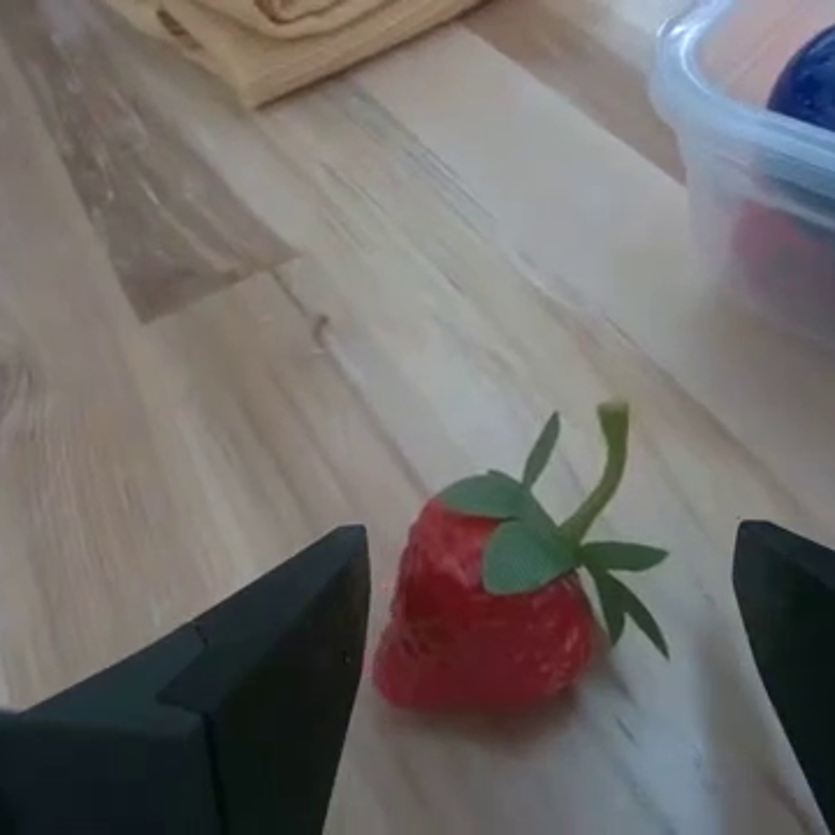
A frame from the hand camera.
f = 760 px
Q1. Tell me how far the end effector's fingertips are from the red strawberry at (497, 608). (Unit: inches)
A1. Approximately 0.5 inches.

